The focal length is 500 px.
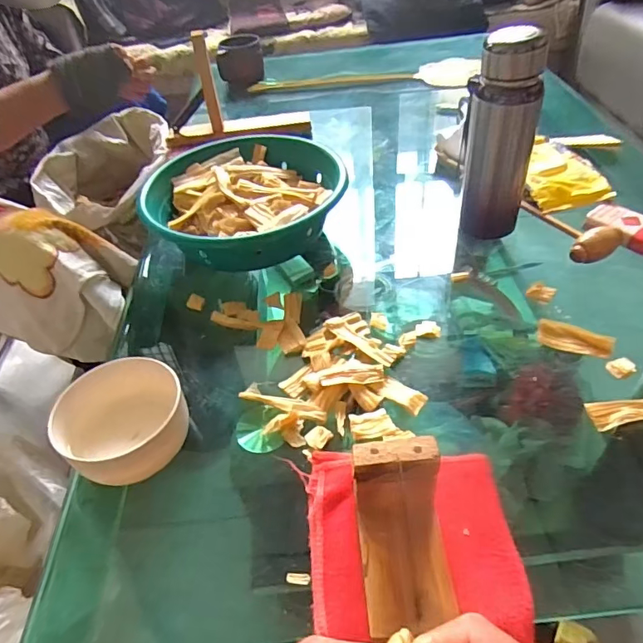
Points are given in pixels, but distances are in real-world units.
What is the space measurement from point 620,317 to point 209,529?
973 millimetres

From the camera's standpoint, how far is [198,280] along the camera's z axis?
94.9 centimetres

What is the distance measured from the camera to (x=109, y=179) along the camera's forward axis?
110.4 cm

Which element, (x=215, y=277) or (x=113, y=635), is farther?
(x=215, y=277)

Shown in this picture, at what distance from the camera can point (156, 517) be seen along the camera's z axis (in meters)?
0.72

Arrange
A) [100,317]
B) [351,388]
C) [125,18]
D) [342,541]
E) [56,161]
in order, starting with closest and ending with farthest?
[342,541] < [351,388] < [100,317] < [56,161] < [125,18]

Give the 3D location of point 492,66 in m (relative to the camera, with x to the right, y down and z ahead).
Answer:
(0.182, -0.272, 0.530)

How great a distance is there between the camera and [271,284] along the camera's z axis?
3.676 feet

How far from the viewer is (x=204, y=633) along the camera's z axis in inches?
28.51

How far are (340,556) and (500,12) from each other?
1724mm

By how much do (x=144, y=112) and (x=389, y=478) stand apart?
3.468ft

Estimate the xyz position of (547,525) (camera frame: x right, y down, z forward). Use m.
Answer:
(0.303, 0.273, 0.666)

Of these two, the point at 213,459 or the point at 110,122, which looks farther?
the point at 110,122

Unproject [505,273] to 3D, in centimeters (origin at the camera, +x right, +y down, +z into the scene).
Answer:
(38.2, -9.9, 103.1)

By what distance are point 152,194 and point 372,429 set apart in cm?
44.0

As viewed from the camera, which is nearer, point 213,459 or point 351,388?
point 351,388

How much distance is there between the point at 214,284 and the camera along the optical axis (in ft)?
3.24

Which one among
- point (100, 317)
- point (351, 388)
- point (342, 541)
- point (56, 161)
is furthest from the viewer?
point (56, 161)

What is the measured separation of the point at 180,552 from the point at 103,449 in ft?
1.18

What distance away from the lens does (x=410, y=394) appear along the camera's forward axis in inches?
18.81

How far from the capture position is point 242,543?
0.78m

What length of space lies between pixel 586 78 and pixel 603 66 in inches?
3.99

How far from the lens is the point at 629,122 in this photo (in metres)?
1.27
